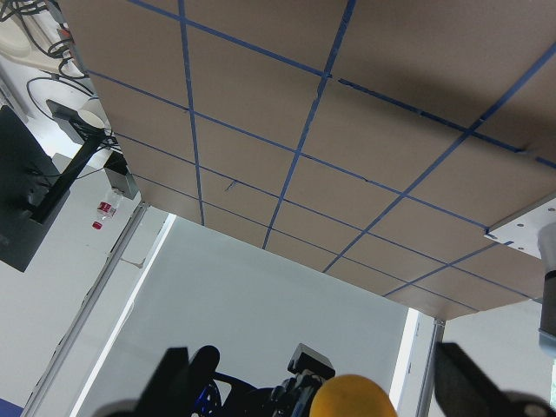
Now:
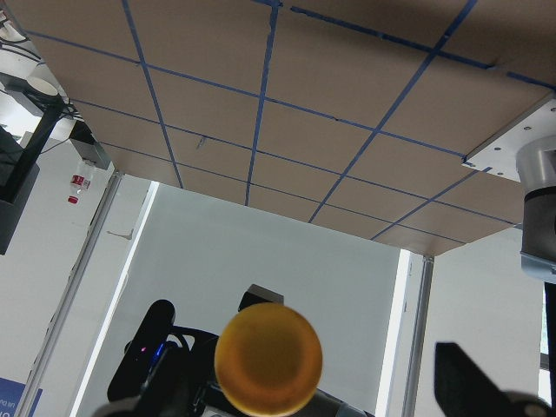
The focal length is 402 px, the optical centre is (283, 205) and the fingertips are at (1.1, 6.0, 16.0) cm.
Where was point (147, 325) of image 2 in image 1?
[194, 368]
